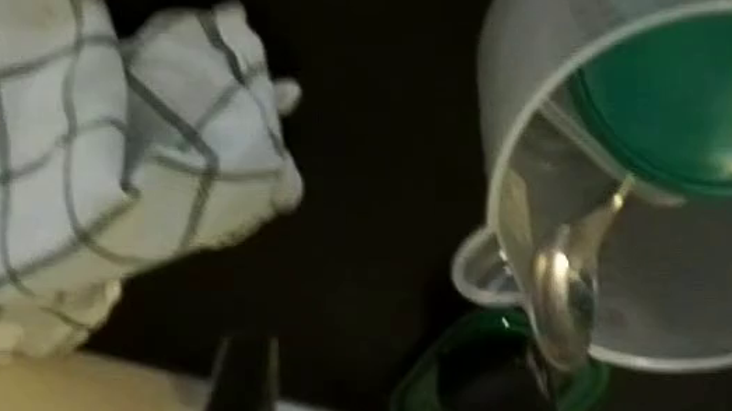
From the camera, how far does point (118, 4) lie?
1.223 feet

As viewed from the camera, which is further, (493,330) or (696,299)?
(493,330)

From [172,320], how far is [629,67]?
0.246 m

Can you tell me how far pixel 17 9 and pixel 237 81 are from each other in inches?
3.21

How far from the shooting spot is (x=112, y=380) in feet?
1.537

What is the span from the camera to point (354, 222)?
44.2 cm

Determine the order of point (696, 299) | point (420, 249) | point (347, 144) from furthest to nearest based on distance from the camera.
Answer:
point (420, 249) → point (347, 144) → point (696, 299)

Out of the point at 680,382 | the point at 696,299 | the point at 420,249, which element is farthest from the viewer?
the point at 680,382

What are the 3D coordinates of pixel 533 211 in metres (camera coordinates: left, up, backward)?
(-0.053, -0.002, -0.324)

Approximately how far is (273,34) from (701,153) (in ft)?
0.536

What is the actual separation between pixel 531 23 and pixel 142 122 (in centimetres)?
13.8

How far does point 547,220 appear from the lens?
328 millimetres

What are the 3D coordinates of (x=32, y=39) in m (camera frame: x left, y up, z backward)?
(0.119, 0.059, -0.369)

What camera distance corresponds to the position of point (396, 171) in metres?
0.428

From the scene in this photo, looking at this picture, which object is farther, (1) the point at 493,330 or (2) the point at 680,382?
(2) the point at 680,382

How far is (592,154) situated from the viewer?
1.056 ft

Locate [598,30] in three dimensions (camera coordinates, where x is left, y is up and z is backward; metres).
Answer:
(-0.062, 0.047, -0.280)

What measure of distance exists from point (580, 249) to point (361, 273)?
0.146 meters

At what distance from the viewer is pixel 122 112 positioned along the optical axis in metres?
0.351

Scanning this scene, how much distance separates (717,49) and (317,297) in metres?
0.211

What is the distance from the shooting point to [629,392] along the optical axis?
1.680 ft

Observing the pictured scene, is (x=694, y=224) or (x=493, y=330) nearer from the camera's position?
(x=694, y=224)

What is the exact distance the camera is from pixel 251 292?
0.461 m
